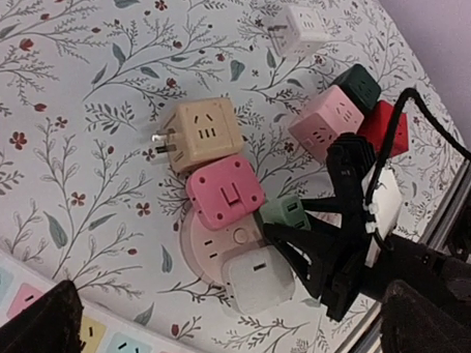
the white plug at (260, 281) distance along gripper axis: 149 millimetres
end effector lateral offset to the white plug at (260, 281): right 26 millimetres
